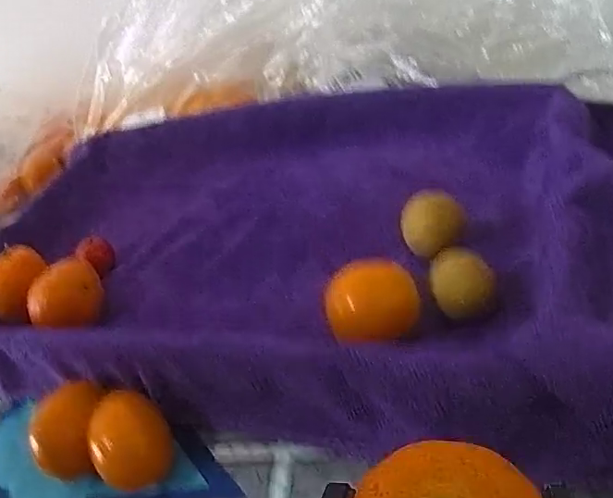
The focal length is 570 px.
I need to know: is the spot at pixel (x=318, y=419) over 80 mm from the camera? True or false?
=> true
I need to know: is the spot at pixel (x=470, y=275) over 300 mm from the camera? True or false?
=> false
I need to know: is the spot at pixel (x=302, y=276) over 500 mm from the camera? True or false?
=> false
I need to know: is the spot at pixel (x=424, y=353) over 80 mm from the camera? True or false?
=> true
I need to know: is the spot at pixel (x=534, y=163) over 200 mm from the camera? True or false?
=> true
